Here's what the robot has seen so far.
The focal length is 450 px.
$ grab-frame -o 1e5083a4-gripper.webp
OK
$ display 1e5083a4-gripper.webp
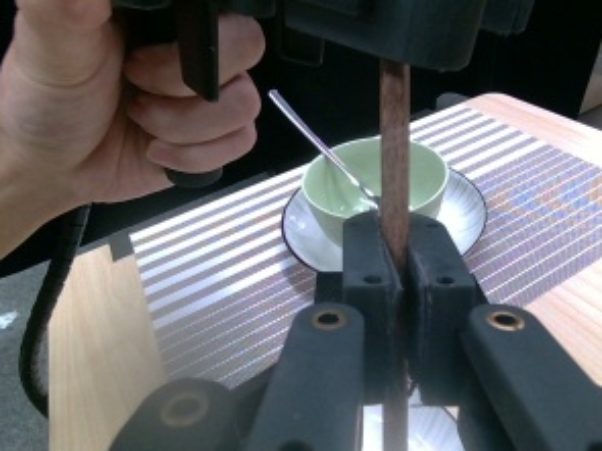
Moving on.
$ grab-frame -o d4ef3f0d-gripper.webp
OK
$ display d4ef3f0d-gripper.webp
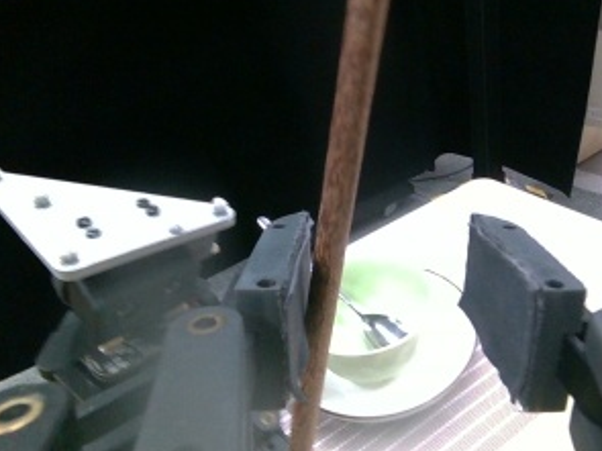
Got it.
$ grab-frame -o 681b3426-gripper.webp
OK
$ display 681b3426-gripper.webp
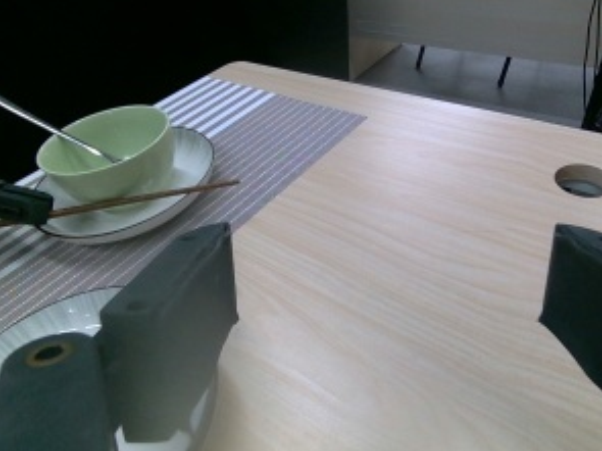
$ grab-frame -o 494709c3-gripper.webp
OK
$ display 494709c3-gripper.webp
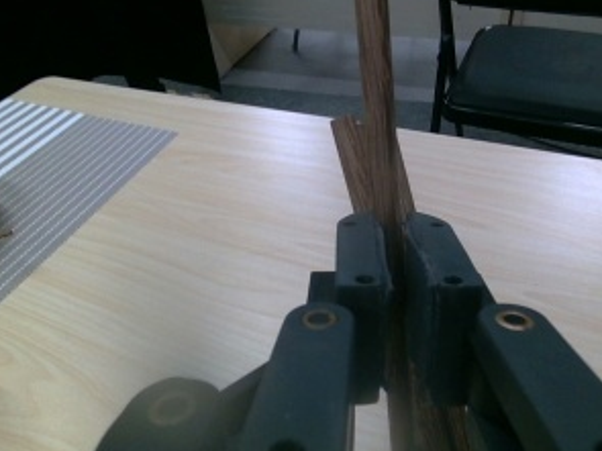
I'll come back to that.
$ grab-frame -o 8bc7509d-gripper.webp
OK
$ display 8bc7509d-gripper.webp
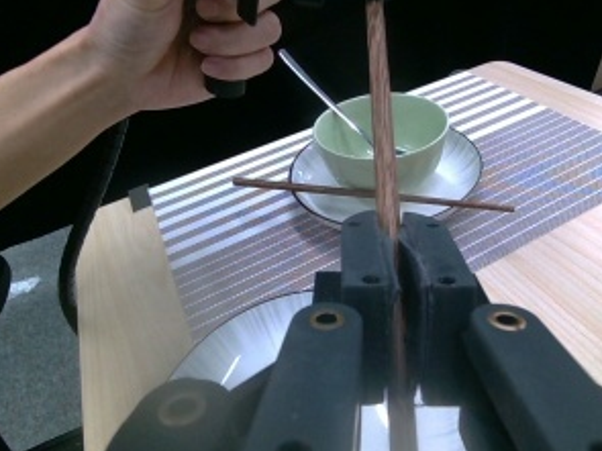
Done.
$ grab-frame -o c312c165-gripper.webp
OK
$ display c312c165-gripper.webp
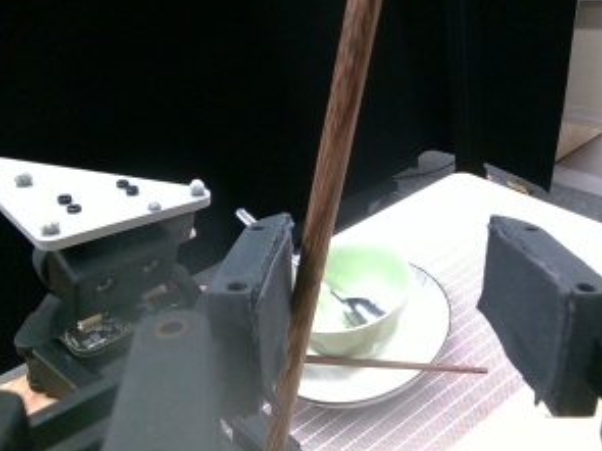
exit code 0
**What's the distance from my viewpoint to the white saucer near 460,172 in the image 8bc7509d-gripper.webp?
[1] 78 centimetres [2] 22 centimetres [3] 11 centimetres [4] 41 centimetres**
4

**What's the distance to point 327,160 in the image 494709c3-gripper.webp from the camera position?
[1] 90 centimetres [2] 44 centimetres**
2

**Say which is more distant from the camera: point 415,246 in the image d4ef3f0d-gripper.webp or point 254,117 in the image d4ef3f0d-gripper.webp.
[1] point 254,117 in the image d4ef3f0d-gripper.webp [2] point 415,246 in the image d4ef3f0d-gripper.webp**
1

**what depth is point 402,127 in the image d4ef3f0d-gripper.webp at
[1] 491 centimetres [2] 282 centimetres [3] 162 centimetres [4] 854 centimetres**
3

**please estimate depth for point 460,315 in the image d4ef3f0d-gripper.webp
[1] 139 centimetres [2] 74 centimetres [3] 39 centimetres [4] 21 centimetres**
3

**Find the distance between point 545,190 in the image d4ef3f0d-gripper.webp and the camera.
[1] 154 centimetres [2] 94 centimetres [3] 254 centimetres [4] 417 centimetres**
1

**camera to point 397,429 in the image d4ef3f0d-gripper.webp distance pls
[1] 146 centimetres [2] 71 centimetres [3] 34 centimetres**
3

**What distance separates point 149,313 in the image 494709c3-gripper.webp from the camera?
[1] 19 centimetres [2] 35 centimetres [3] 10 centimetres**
2

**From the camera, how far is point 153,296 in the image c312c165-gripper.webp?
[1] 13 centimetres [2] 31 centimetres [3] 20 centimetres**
3

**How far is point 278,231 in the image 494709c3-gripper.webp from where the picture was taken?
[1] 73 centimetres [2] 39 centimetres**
2

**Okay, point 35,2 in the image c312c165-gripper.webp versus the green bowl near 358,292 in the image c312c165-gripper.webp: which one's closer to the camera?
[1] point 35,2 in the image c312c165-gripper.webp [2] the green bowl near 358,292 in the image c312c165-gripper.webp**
2

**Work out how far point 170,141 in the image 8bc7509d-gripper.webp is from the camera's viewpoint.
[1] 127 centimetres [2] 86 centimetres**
1

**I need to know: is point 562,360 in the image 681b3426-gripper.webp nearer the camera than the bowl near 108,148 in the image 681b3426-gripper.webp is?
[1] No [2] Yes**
2

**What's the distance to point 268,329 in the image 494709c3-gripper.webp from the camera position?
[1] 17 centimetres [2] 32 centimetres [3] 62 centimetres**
2

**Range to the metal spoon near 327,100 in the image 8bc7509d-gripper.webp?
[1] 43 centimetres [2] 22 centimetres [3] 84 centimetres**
1

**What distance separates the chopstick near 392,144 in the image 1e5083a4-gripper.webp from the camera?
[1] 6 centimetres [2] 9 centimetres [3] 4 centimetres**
2

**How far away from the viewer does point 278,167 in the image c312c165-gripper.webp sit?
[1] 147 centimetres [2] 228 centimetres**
1

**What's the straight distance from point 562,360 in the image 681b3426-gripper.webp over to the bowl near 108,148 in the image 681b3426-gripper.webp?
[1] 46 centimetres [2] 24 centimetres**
1

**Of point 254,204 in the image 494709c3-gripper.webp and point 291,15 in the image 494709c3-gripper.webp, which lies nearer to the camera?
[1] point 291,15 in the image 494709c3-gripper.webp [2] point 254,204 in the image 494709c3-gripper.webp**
2

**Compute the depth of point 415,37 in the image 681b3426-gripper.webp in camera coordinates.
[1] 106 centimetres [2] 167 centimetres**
2

